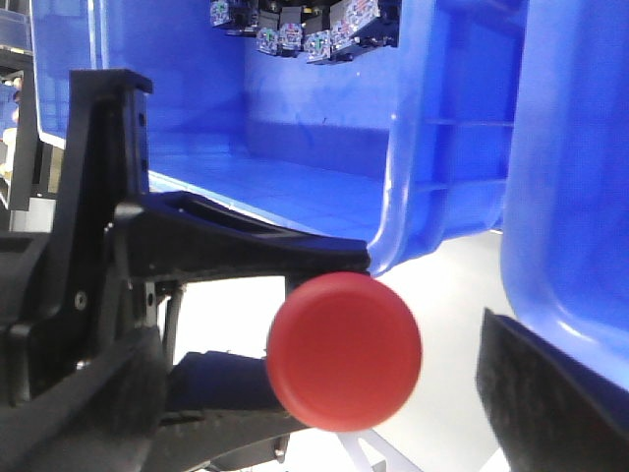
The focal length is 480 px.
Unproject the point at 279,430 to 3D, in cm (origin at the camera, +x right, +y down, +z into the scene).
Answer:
(-1.0, 6.4, 15.1)

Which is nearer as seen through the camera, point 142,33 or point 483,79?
point 483,79

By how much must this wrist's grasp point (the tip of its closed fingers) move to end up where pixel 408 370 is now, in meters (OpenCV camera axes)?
(0.020, 0.003, 0.001)

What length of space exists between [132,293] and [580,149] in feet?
0.480

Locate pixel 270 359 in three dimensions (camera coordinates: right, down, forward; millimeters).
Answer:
(-10, 33, 119)

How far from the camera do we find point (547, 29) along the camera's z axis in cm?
13.9

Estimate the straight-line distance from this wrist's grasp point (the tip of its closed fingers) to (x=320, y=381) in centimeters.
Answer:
0.6

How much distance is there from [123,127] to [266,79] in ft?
1.362

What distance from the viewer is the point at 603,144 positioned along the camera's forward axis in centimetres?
15.3

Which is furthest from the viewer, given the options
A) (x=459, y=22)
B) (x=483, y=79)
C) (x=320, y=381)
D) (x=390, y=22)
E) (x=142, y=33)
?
(x=142, y=33)

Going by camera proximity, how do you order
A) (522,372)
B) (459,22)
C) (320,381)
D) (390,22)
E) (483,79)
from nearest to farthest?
(522,372) < (320,381) < (459,22) < (483,79) < (390,22)

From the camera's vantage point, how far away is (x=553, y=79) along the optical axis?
0.139 meters

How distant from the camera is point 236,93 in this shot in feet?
1.918

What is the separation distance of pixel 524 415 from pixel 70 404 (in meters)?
0.083

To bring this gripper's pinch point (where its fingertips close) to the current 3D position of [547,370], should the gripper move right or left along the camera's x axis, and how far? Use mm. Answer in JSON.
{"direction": "right", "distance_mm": 39}

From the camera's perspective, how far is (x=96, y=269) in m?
0.147

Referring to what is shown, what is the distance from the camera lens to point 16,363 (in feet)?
0.411

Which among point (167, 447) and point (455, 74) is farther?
point (455, 74)

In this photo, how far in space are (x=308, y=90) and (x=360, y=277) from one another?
39.8 cm

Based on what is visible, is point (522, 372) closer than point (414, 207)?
Yes

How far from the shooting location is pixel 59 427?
0.074 m

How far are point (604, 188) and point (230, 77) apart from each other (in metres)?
0.488

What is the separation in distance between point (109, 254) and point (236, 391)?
0.194ft

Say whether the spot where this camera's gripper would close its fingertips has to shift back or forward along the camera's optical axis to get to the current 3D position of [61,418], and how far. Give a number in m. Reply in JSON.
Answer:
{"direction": "back", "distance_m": 0.040}

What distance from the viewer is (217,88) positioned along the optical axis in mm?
569

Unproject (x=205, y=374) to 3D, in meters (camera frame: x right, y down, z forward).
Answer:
(-0.036, 0.051, 0.166)

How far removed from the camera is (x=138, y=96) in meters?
0.159
